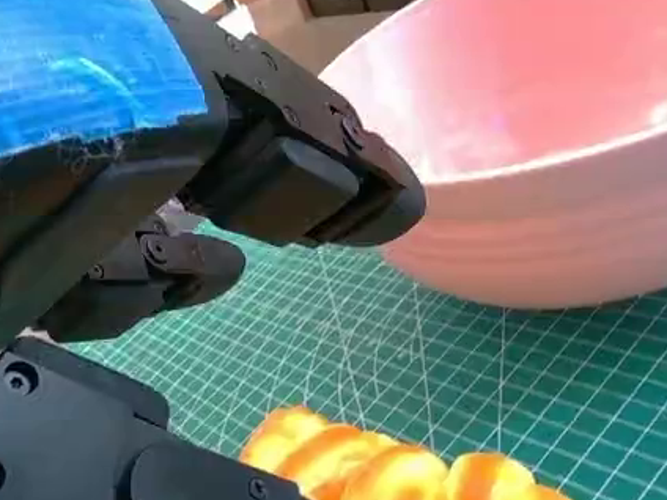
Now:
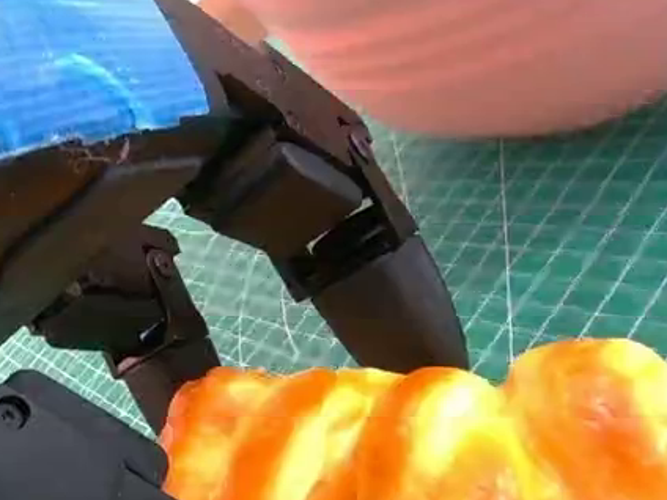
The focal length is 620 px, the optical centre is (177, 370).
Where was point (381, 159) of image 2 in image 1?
[400, 292]
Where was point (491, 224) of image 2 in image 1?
[489, 379]
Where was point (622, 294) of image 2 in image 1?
[587, 468]
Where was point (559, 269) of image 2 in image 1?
[538, 435]
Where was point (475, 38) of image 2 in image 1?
[494, 252]
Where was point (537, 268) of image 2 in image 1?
[522, 430]
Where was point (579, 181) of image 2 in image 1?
[564, 356]
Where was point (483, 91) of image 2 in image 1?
[495, 283]
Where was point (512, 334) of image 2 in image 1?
hidden
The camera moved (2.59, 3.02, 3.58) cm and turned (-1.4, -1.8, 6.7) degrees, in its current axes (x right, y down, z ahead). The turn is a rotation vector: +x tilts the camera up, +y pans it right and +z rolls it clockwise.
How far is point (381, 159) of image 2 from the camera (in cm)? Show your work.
In image 1: (400, 292)
Lens distortion: small
Without the rotation = (400, 292) rotated by (1.4, 1.8, -6.7) degrees = (411, 249)
Parallax in y = 249 - 159 = 90 px
Pixels from centre = 249 - 370 = -121 px
Depth = (focal length × move down - pixels from centre × move ahead) / parallax = (620 × 3.02 - (-121) × 3.58) / 90 = (1872.4 - (-433.18)) / 90 = 2305.58 / 90 = 25.6 cm
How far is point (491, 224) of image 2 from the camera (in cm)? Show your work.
In image 1: (489, 379)
Lens distortion: small
Without the rotation = (489, 379) rotated by (1.4, 1.8, -6.7) degrees = (512, 326)
Parallax in y = 326 - 224 = 102 px
Pixels from centre = 326 - 370 = -44 px
Depth = (focal length × move down - pixels from centre × move ahead) / parallax = (620 × 3.02 - (-44) × 3.58) / 102 = (1872.4 - (-157.52)) / 102 = 2029.92 / 102 = 19.9 cm
